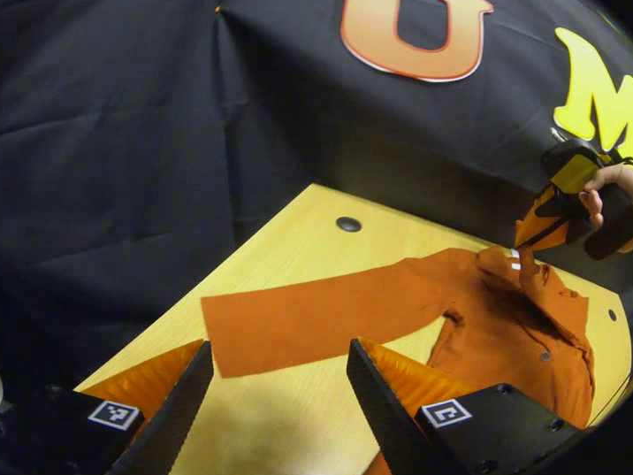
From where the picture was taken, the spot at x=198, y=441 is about 174 millimetres away.
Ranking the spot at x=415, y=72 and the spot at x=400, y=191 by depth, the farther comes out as the spot at x=400, y=191.
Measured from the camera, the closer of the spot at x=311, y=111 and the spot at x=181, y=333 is the spot at x=181, y=333.
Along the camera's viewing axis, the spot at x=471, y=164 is 477 millimetres out.
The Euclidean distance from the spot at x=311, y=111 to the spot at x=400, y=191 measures 273 millimetres.
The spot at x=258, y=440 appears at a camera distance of 191 millimetres.
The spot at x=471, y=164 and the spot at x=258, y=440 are 584 millimetres apart.
